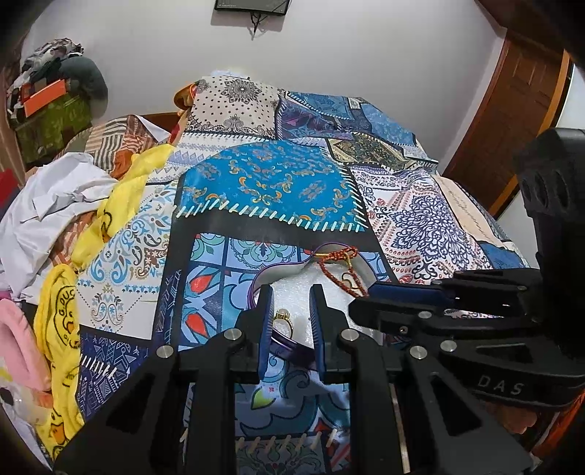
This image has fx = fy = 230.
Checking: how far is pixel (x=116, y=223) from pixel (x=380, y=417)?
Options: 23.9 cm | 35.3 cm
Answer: 35.3 cm
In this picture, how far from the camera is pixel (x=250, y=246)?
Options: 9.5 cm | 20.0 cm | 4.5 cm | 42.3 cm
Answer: 20.0 cm
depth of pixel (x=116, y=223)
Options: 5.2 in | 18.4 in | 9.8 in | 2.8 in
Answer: 9.8 in
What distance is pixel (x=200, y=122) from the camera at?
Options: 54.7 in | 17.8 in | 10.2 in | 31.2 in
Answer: 17.8 in
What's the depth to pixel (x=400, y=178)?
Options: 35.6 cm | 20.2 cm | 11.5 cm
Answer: 35.6 cm
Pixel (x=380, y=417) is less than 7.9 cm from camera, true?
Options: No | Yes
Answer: Yes
